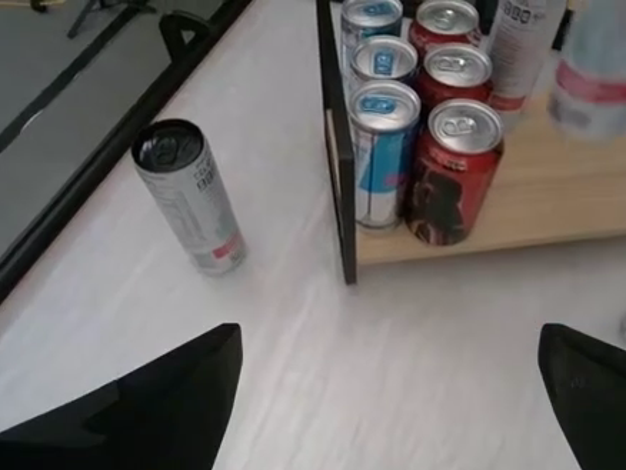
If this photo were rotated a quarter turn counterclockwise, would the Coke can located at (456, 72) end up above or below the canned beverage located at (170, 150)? Above
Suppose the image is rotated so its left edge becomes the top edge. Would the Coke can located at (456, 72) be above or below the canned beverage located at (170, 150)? Below
